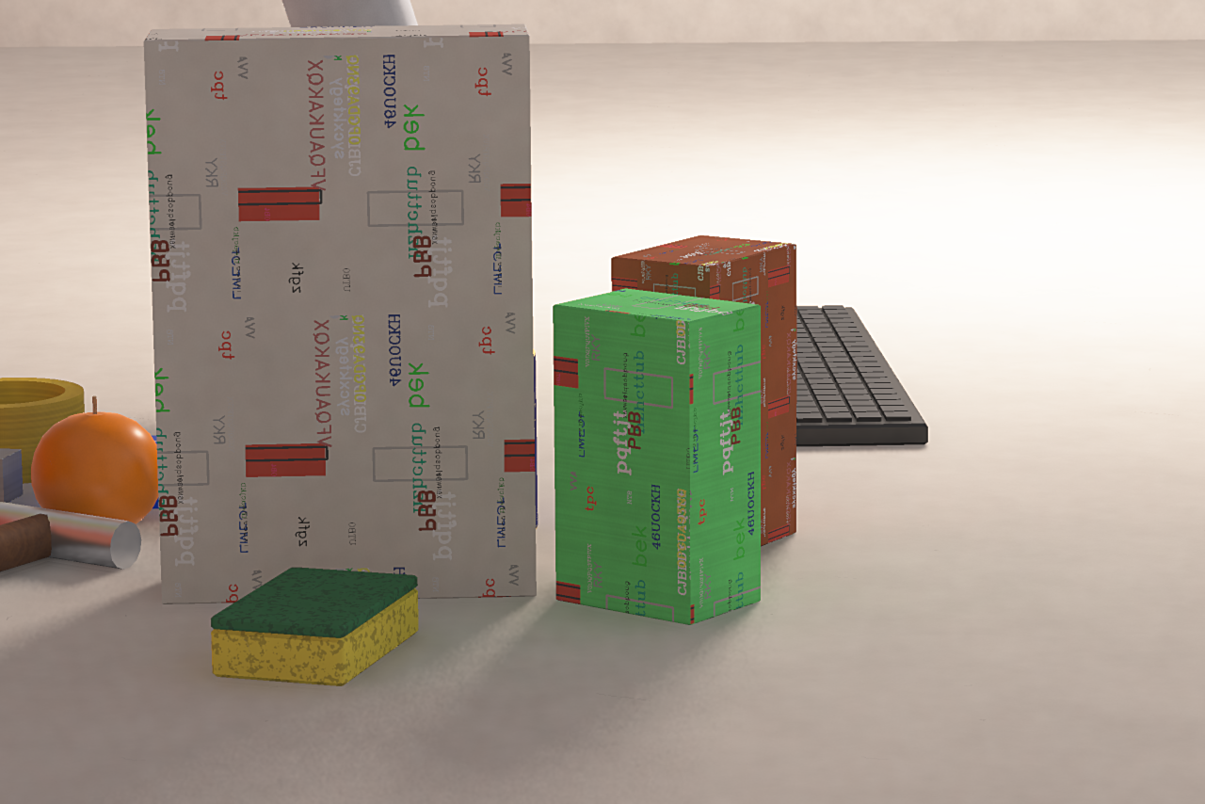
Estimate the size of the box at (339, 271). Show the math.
Physical size ≈ 28.9 cm
Endpoints: (336, 26), (344, 569)
Apparent size = √((344 − 336)² + (569 − 26)²) = 543 px
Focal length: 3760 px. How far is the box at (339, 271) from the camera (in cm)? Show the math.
Distance = focal length × physical size / apparent size = 3760 × 28.9 / 543 = 200.1 cm
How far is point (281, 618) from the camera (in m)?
1.856
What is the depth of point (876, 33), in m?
4.819
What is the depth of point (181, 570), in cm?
200.4
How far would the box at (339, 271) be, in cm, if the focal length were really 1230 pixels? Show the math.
Distance = focal length × physical size / apparent size = 1230 × 28.9 / 543 = 65.5 cm
